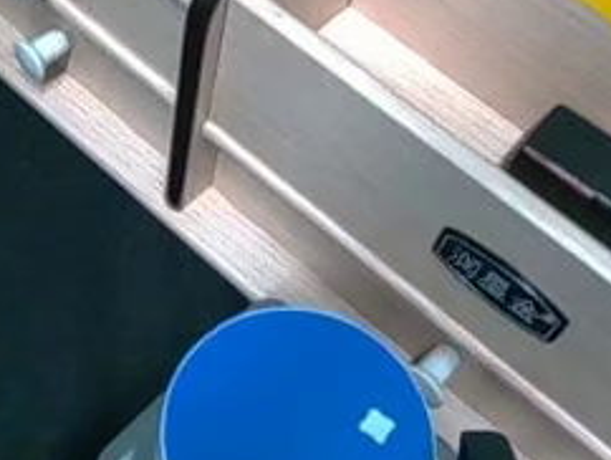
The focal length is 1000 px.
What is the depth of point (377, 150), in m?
0.204
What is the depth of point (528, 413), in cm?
22.4
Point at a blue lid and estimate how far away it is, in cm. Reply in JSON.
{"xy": [299, 446], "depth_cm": 18.9}
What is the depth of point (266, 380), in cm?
19.6
